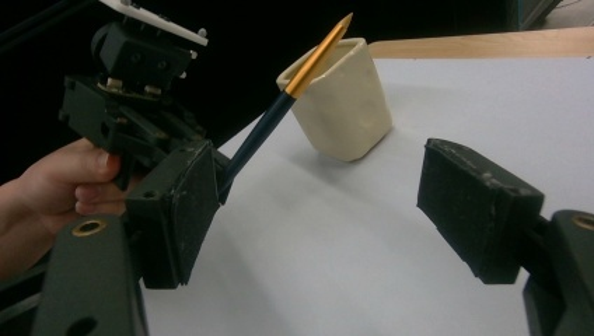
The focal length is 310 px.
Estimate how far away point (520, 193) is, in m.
0.07
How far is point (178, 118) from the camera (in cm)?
21.8
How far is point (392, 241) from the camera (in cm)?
24.3
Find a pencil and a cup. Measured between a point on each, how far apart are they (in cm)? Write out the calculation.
Pencil: at (273, 115), depth ≈ 14.8 cm
Cup: at (341, 111), depth ≈ 29.4 cm
Offset in the image plane ≈ 6.1 cm
Depth offset = 29.4 − 14.8 = 14.6 cm
Total distance = √(offset in the image plane² + depth offset²) = √(6.1² + 14.6²) = 15.8 cm
